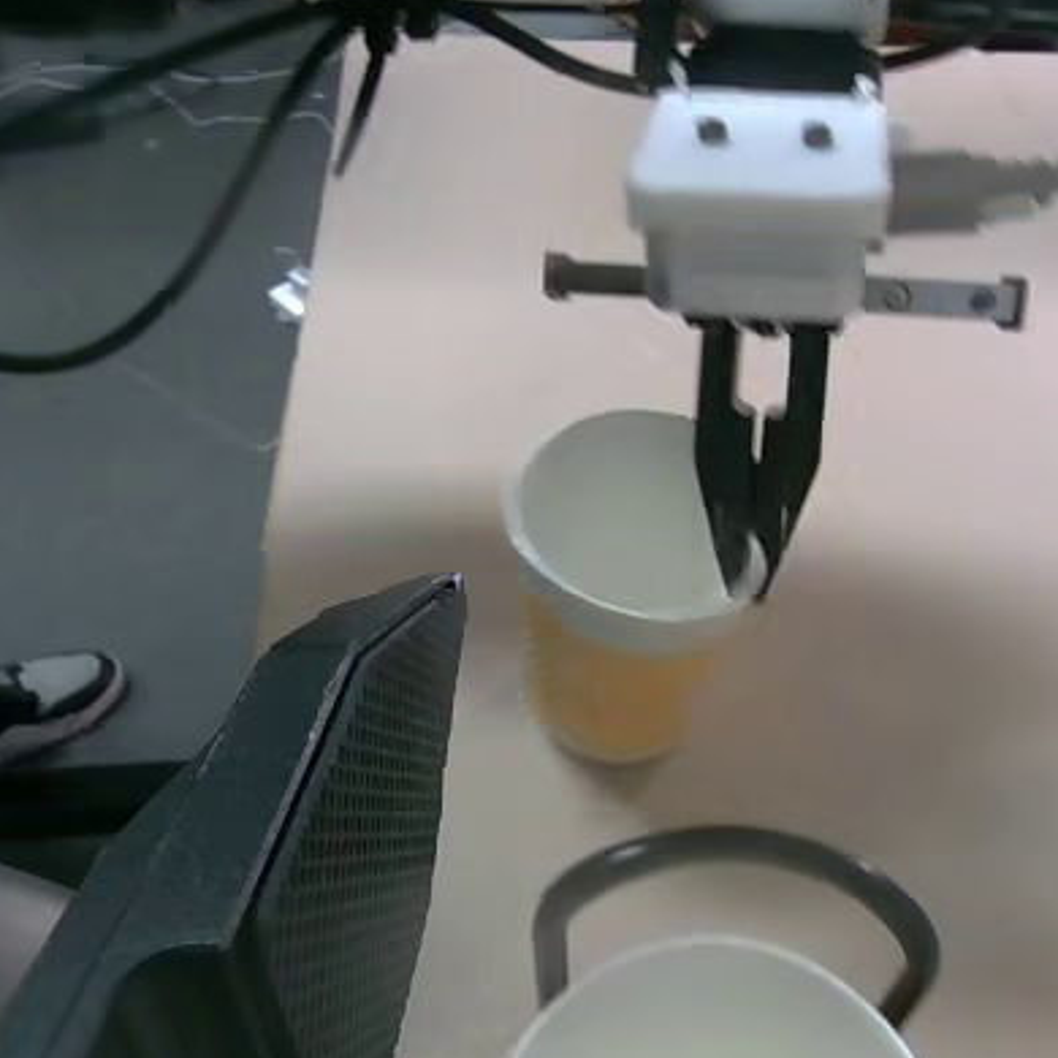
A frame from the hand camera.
[request] Jaw opening for the cup seen at (633, 614) in cm? Reply in plain English.
[reply] Edge to edge, the cup seen at (633, 614) spans 6.1 cm.
[request] Could you estimate how far the cup seen at (633, 614) is from the camera in cm? Reply in plain English.
[reply] The depth of the cup seen at (633, 614) is 25.6 cm.
